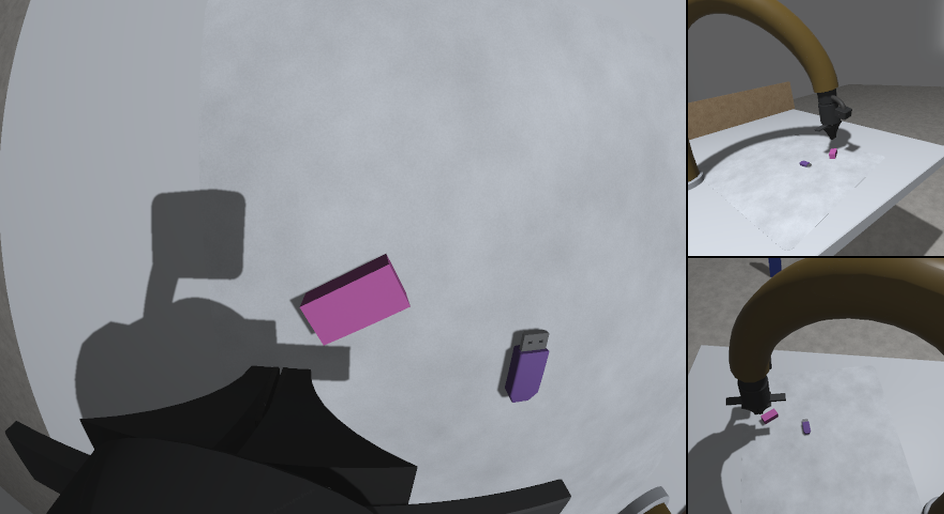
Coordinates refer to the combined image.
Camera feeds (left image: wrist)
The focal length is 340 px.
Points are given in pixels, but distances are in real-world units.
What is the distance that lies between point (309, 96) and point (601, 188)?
0.138 m

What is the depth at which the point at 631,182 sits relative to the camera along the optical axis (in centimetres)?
12.0

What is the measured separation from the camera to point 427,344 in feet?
0.486

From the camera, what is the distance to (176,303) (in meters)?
0.151

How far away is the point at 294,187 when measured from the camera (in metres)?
0.132

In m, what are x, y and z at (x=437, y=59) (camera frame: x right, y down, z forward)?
(0.038, -0.079, 0.115)

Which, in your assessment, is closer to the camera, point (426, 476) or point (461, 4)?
point (461, 4)

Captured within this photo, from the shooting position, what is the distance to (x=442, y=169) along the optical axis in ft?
0.416

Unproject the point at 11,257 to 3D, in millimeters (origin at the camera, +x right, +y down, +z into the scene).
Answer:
(-230, 0, 153)

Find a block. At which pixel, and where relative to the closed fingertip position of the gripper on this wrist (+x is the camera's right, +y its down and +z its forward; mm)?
(355,300), offset (24, -23, 26)

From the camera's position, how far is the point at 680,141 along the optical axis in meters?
0.110

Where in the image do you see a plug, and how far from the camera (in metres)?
(528,365), 0.139 metres

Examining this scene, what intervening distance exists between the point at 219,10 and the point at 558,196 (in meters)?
0.170

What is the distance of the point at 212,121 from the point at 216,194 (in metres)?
0.031

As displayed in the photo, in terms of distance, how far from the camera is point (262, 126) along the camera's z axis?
0.414 feet

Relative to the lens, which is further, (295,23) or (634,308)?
(634,308)

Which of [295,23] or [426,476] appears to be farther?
[426,476]

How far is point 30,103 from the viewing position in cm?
12.4

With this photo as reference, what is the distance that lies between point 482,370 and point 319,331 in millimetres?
85
